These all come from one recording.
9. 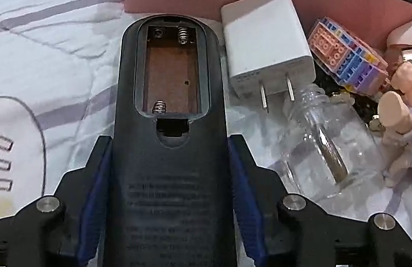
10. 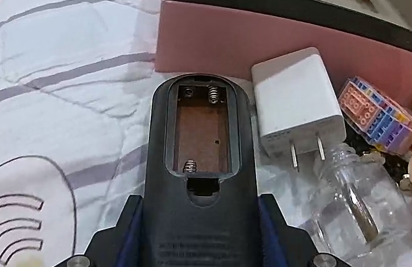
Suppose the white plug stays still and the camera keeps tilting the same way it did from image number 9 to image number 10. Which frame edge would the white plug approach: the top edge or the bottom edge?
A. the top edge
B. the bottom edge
B.
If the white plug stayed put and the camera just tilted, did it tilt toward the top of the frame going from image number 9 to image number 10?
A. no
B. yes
B.
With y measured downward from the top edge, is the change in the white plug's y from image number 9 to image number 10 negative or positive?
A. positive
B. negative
A.
